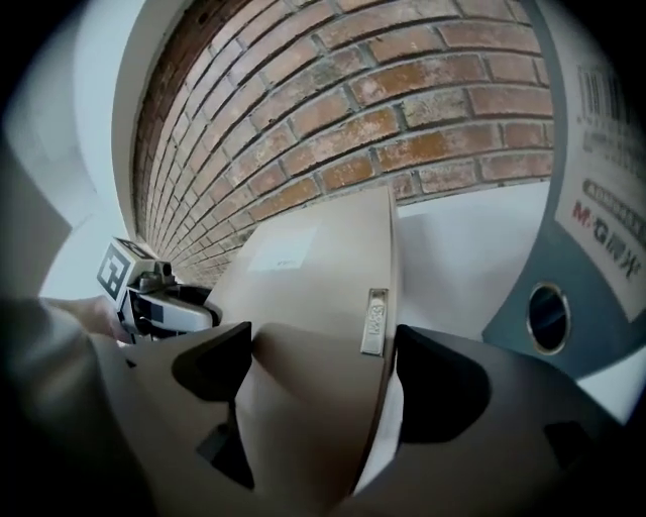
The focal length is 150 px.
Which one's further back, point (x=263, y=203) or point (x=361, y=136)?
point (x=263, y=203)
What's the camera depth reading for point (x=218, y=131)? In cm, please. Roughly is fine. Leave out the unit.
27
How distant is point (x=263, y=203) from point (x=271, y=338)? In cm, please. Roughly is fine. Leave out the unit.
37
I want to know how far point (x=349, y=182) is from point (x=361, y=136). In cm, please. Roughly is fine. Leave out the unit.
9
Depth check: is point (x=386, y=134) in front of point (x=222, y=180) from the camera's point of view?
yes
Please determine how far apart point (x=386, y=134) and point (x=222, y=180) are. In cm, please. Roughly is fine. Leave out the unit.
42
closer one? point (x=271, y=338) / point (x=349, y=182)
point (x=271, y=338)
